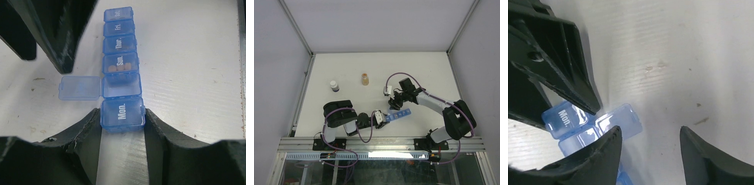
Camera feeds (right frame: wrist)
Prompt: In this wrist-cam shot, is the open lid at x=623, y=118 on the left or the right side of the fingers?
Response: It's left for the open lid at x=623, y=118.

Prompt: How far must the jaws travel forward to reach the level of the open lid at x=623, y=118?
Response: 3.0 centimetres.

